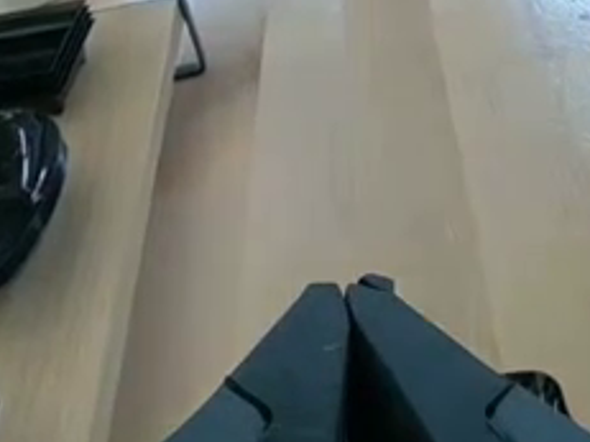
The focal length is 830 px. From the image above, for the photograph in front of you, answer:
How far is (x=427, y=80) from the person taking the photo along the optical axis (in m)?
0.405

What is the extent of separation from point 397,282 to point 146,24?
0.191 m

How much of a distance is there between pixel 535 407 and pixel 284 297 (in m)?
0.250

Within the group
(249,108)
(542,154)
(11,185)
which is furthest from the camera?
(249,108)

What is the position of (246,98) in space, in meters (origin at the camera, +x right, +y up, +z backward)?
(-0.026, 0.064, -0.429)

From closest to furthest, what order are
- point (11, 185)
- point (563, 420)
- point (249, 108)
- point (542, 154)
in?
point (563, 420), point (11, 185), point (542, 154), point (249, 108)

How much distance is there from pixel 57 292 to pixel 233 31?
0.804ft

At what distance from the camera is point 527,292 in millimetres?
298

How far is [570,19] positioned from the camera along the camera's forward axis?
0.417 m

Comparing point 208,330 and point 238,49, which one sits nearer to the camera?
point 208,330

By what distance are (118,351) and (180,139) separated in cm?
16.8

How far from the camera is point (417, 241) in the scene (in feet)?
1.074

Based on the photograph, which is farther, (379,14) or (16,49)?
(379,14)

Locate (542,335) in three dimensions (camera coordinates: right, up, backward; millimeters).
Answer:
(83, -38, -282)

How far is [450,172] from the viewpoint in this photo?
0.353m

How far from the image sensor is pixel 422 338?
0.086 metres

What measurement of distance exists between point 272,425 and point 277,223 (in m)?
0.286

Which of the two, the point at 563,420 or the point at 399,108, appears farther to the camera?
the point at 399,108

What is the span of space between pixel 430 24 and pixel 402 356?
38.5cm

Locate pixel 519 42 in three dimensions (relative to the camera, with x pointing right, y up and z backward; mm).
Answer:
(112, 90, -412)

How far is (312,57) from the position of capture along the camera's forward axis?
0.444 meters

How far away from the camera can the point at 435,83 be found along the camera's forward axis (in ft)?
1.319

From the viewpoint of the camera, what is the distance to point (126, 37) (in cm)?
40.5
